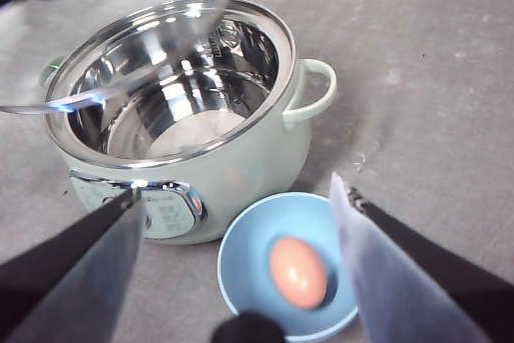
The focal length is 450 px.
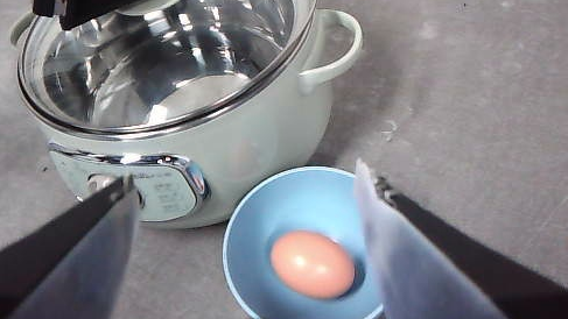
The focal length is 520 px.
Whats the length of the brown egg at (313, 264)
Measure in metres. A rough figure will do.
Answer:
0.06 m.
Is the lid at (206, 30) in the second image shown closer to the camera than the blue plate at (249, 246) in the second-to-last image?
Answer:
No.
